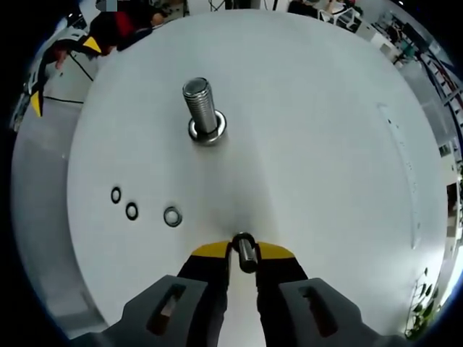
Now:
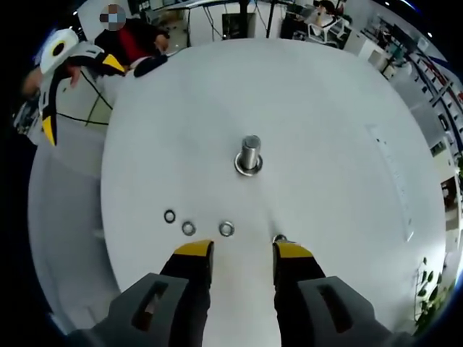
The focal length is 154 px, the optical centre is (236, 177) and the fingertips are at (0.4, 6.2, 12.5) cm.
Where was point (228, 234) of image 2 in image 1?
[175, 223]
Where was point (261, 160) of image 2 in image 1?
[225, 123]
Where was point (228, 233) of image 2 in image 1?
[174, 221]
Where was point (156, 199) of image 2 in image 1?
[112, 177]
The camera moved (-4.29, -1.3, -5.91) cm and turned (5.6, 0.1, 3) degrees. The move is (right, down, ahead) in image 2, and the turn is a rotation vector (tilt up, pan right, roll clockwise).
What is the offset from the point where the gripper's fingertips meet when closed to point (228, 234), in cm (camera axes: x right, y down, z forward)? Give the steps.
In image 1: (175, 223)
Lens distortion: too large to triangulate
Estimated depth ≈ 18.3 cm
Right of the camera ≈ -0.9 cm
Down from the camera ≈ 7.2 cm
Offset = (right, down, depth) - fingertips = (-0.9, 7.2, 18.3) - (0.4, 6.2, 12.5) = (-1.3, 1.0, 5.8) cm
Between the fingers? no
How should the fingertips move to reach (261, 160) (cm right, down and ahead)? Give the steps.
In image 1: (225, 123)
Lens distortion: small
Corrected for the turn = (225, 123) rotated by (-5.6, -0.1, -3) degrees = (223, 140)
Shift in x = 223 - 261 = -38 px
Pixels from centre = 223 - 236 = -13 px
Depth = (focal length × move right - pixels from centre × move ahead) / shift = (154 × (-4.29) - (-13) × (-5.91)) / (-38) = (-660.66 - 76.83) / (-38) = -737.49 / (-38) = 19.4 cm
Right of the camera = (x - centre x) × depth / focal length = (261 - 236) × 19.4 / 154 = 3.1 cm
Down from the camera = (y - centre y) × depth / focal length = (160 - 177) × 19.4 / 154 = -2.1 cm
Offset = (right, down, depth) - fingertips = (3.1, -2.1, 19.4) - (0.4, 6.2, 12.5) = (2.7, -8.3, 6.9) cm
Between the fingers? no
